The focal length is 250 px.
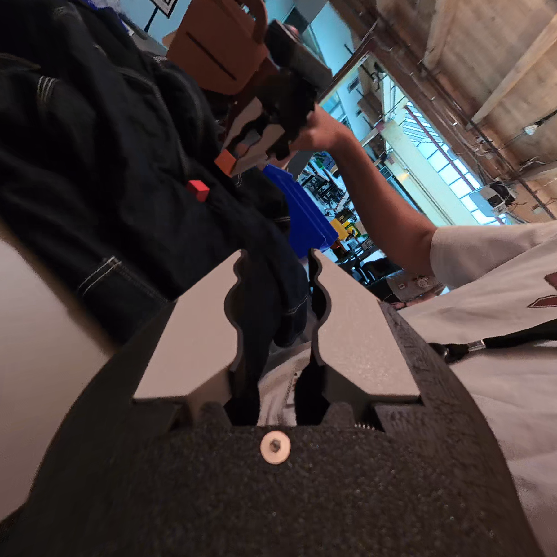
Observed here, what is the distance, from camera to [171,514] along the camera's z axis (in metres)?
0.043

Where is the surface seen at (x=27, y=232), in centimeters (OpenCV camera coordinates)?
(-22.6, -4.2, 22.7)

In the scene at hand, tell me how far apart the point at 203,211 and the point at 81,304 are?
8.00 inches

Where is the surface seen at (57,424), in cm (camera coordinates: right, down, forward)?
(-16.0, 10.5, 18.5)

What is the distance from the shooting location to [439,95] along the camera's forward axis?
14.356ft

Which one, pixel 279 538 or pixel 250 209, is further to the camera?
pixel 250 209

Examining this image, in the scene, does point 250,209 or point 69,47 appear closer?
point 69,47

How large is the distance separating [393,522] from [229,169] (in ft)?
1.318

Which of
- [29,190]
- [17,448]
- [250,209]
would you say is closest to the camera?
[17,448]

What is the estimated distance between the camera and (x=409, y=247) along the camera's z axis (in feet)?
1.527

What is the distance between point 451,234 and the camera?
1.403ft

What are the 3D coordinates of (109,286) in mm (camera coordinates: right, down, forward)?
(-159, 6, 237)

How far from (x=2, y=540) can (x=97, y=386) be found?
17.9 cm

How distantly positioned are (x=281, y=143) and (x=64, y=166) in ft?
0.854

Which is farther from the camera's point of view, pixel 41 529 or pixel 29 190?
pixel 29 190

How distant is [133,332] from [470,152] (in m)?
5.987

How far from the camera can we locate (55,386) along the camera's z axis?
0.195 meters

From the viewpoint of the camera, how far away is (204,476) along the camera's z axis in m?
0.047

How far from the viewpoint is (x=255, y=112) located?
0.359 meters

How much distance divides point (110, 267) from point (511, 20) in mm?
4559

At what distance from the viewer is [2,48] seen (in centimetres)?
32.0

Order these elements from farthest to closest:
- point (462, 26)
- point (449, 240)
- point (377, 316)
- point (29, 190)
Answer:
point (462, 26)
point (449, 240)
point (29, 190)
point (377, 316)

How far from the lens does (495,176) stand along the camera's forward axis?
4.349m
